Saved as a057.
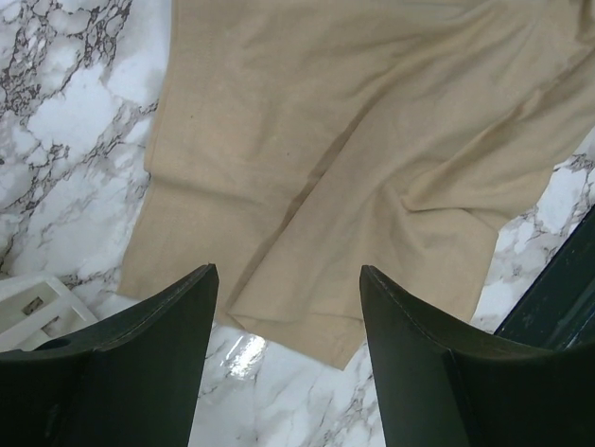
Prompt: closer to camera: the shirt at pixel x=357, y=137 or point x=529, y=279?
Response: The shirt at pixel x=357, y=137

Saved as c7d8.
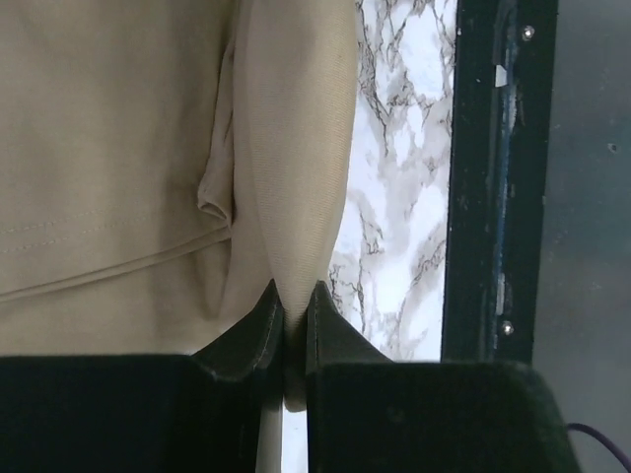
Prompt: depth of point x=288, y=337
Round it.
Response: 4 in

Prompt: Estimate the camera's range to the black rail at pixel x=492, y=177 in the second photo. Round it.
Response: 12 in

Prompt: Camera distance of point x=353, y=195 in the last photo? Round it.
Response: 9 in

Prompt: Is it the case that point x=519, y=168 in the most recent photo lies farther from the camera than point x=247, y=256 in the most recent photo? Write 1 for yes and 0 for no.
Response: 1

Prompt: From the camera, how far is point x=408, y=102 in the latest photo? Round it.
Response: 10 in

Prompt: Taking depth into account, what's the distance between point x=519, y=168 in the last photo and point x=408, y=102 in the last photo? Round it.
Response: 5 in

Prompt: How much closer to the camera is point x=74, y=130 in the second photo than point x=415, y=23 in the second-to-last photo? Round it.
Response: 4 in

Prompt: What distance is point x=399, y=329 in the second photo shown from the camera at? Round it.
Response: 10 in

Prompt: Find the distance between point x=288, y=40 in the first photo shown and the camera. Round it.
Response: 10 in

